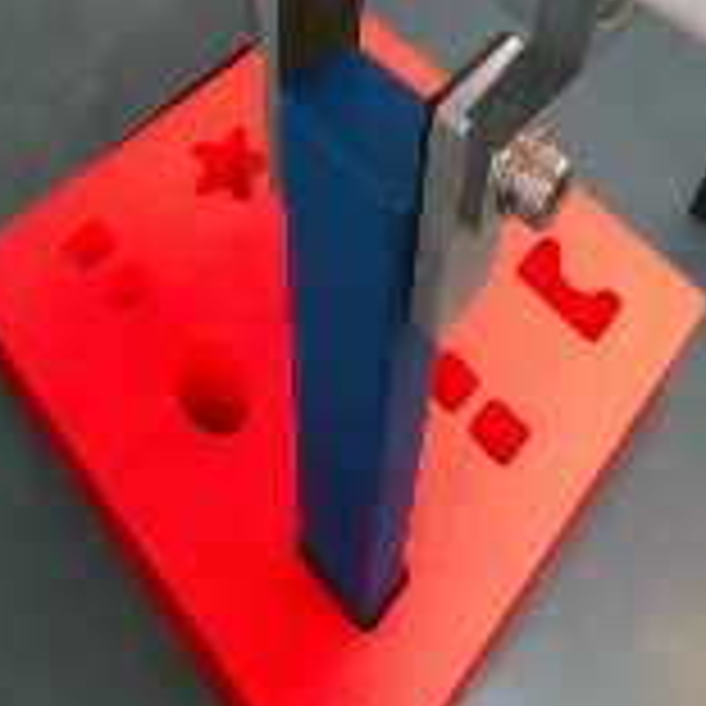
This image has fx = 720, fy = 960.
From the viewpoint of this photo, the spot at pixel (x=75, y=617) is 27.7 cm away.
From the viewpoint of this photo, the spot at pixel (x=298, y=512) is 22.6 cm away.
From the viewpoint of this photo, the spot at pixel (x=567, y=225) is 32.5 cm away.
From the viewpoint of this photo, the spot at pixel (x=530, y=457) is 26.8 cm away.
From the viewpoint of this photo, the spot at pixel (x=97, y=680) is 26.6 cm away.
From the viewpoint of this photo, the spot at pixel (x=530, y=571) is 24.7 cm away.
